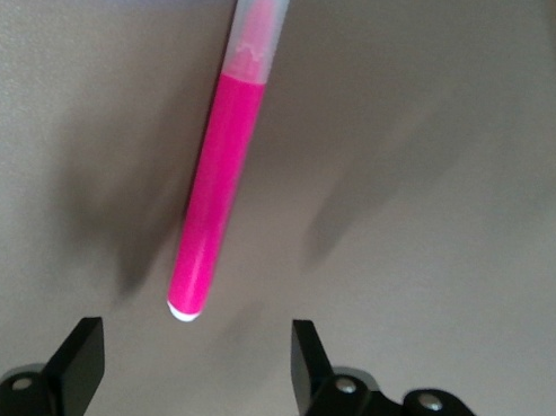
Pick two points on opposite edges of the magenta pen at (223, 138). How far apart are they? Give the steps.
True span: about 1.6 cm
Endpoints: (204, 134), (248, 145)
Span in the image = sqrt((248 - 204)^2 + (145 - 134)^2) = 45 px
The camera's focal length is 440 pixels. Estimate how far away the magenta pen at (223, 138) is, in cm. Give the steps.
Depth = focal length * true span / span in the image = 440 * 1.6 / 45 = 15.6 cm
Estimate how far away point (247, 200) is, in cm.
17.1
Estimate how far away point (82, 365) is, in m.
0.135
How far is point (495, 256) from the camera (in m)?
0.207
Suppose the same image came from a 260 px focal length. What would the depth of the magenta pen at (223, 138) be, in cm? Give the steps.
Depth = focal length * true span / span in the image = 260 * 1.6 / 45 = 9.2 cm
